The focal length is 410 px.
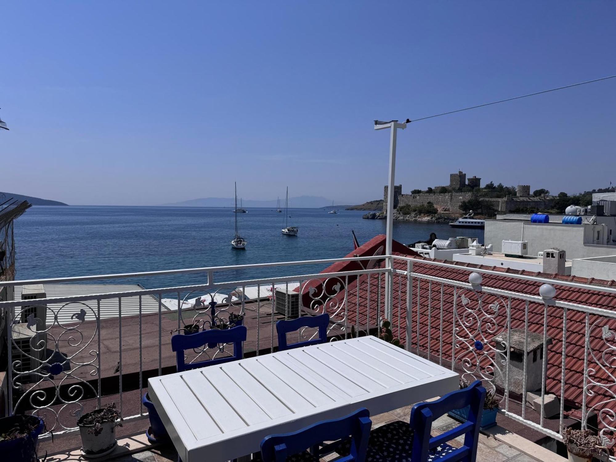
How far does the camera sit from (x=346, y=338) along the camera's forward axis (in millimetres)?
4219

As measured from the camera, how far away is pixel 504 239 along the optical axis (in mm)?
27766

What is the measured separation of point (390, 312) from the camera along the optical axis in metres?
4.55

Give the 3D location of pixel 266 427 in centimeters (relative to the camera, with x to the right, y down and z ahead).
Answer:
(-17, 81, 167)

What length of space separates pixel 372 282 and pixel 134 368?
5.24 metres

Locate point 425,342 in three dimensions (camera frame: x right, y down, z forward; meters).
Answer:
(2.28, 2.17, 7.87)

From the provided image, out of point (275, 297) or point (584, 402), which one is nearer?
point (584, 402)

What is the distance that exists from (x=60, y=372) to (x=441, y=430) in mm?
2751

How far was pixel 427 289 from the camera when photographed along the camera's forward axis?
8797 mm

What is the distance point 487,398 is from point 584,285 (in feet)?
3.59

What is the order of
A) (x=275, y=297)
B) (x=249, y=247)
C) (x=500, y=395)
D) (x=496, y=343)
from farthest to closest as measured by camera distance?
(x=249, y=247) → (x=275, y=297) → (x=496, y=343) → (x=500, y=395)

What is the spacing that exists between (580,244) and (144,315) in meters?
23.4

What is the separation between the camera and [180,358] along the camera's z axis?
2.56 meters

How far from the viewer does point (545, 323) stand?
2.83 meters

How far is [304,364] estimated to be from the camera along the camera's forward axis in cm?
239

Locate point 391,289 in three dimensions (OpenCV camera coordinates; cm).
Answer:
(92, 65, 450)

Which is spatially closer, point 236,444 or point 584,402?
point 236,444

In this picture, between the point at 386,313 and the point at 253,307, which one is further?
the point at 253,307

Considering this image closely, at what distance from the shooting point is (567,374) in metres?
5.75

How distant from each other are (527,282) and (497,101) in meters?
4.70

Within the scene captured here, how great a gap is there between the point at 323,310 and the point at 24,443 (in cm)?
254

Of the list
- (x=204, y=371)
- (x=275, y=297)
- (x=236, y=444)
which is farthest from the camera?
(x=275, y=297)

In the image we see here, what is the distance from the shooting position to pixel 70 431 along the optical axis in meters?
2.81
